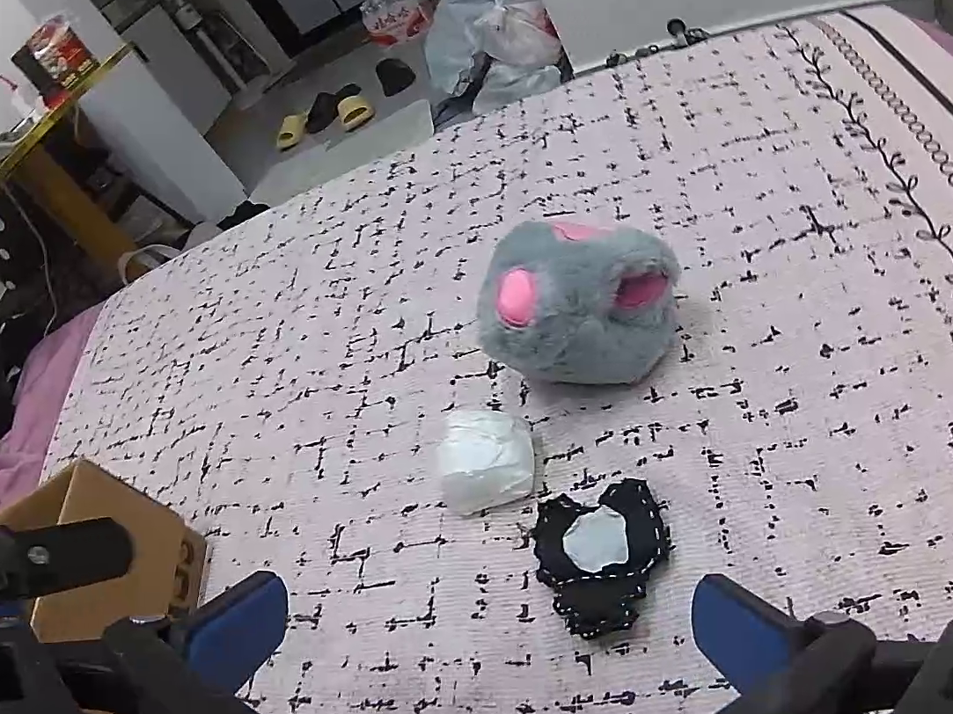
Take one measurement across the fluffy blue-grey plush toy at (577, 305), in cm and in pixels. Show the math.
Real size ≈ 6.9 cm
Edges: (569, 382), (587, 225)
Size in pixels = √((587 - 569)² + (382 - 225)²) = 158 px
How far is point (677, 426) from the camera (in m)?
0.283
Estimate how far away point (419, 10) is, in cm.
215.1
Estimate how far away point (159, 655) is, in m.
0.075
